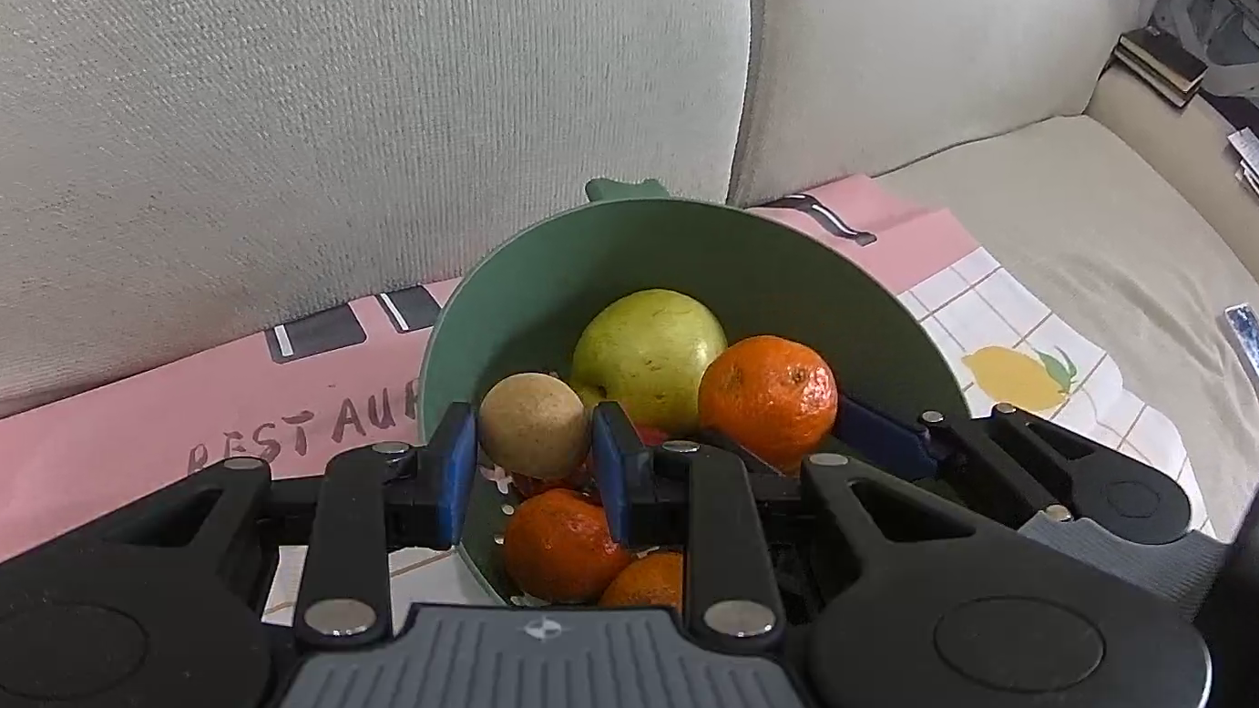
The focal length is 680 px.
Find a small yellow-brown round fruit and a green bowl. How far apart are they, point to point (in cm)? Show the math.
Small yellow-brown round fruit: pixel (530, 415), depth ≈ 14.2 cm
Green bowl: pixel (520, 309), depth ≈ 25.4 cm
Offset across the image ≈ 1.5 cm
Depth offset = 25.4 - 14.2 = 11.2 cm
Total distance = √(offset across the image² + depth offset²) = √(1.5² + 11.2²) = 11.3 cm
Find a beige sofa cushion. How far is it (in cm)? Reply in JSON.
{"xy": [1067, 206], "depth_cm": 48.1}
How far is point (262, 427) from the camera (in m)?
0.257
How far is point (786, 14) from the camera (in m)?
0.391
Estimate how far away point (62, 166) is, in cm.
22.9
